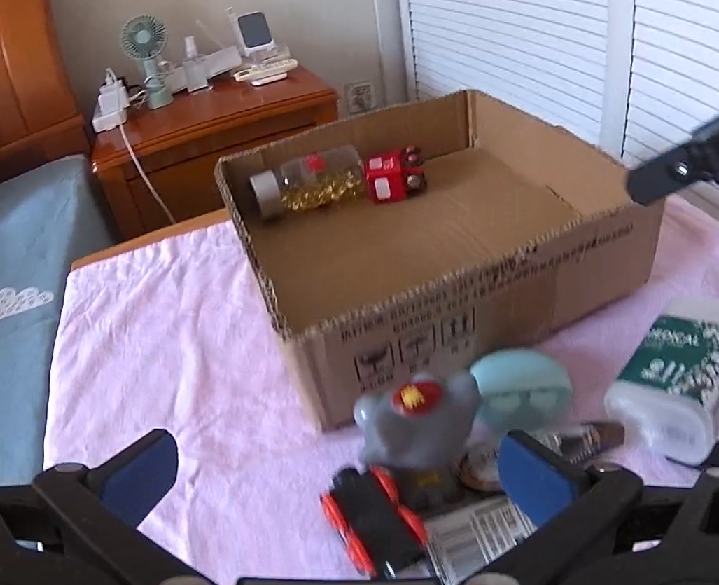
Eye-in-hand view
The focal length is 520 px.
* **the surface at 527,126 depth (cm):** 39.9
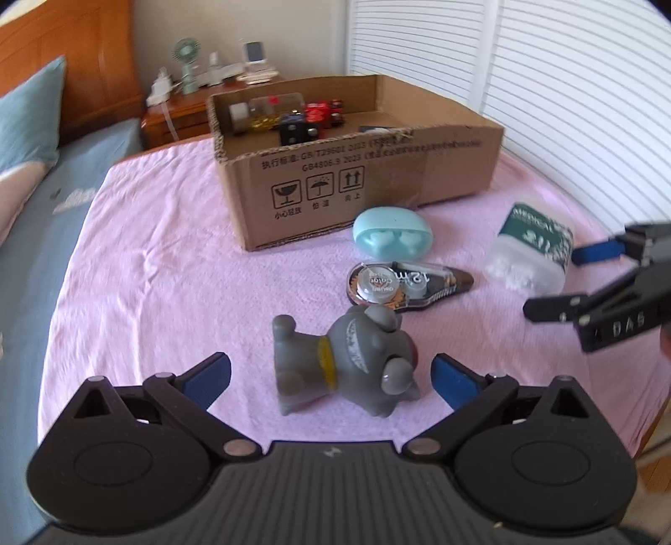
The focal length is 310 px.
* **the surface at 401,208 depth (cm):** 22.9
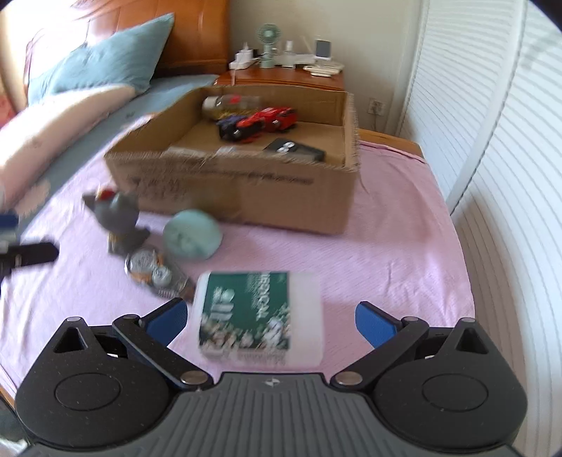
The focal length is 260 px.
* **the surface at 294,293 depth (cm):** 15.2
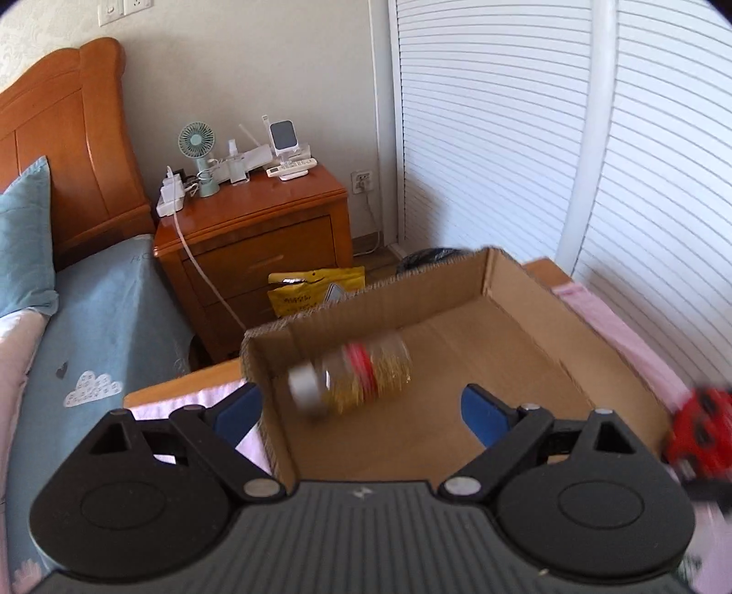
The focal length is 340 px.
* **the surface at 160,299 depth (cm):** 67.0
